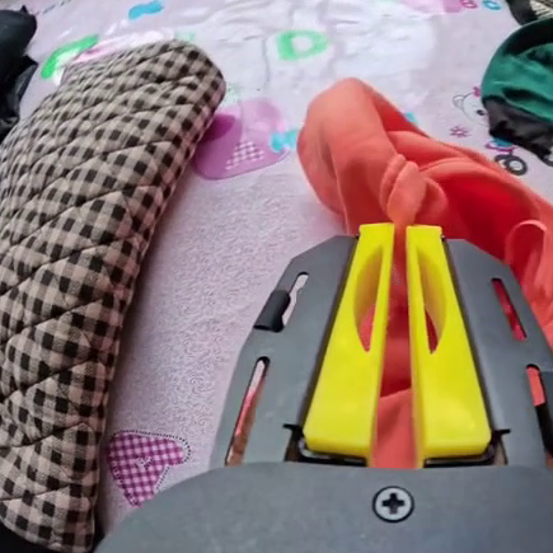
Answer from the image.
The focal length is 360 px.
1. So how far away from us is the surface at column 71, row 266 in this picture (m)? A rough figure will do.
Its depth is about 0.29 m.
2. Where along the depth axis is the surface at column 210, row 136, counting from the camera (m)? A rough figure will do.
Somewhere near 0.44 m.
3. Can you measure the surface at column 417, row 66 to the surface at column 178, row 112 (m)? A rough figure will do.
roughly 0.35 m
